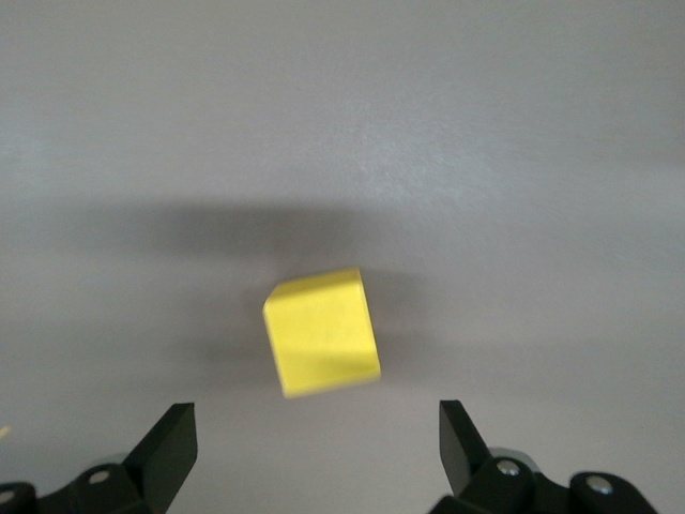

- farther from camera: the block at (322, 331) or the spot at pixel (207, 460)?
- the spot at pixel (207, 460)
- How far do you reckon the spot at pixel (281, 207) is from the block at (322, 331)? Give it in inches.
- 3.0 inches
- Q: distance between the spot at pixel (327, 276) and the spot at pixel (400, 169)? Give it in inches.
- 2.7 inches
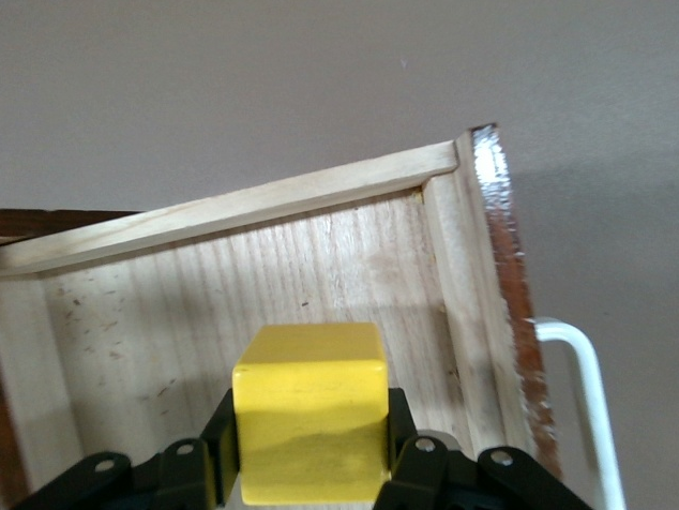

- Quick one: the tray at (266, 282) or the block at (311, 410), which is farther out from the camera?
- the tray
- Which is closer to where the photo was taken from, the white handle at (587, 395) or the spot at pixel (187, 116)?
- the white handle at (587, 395)
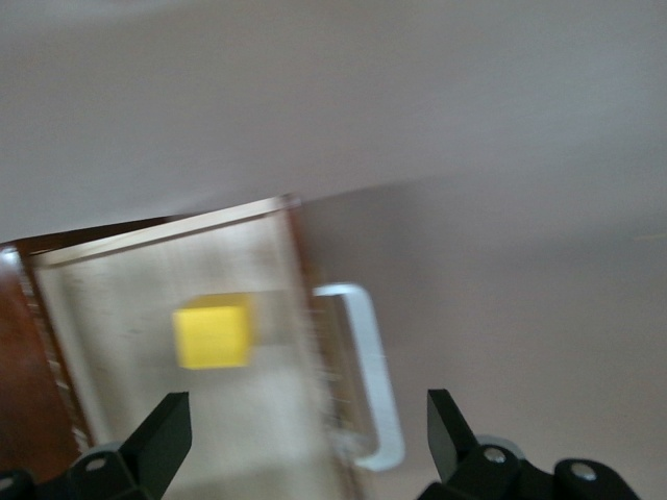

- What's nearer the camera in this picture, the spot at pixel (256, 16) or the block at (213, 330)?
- the block at (213, 330)
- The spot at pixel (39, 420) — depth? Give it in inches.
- 11.6 inches
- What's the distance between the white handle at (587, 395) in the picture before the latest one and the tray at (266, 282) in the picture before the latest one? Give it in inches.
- 6.1 inches
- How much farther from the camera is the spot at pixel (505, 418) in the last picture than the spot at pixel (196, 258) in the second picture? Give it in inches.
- 10.5 inches
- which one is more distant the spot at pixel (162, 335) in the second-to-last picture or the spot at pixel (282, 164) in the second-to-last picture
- the spot at pixel (282, 164) in the second-to-last picture
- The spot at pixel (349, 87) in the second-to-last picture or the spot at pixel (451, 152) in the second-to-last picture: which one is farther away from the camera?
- the spot at pixel (349, 87) in the second-to-last picture
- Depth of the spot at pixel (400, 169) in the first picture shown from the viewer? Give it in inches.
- 8.8 inches
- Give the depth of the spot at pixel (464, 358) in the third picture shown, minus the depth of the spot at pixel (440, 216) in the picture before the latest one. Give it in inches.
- 11.7 inches
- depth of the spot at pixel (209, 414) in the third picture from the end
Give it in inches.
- 9.7 inches
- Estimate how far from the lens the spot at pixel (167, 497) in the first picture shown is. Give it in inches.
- 4.9 inches
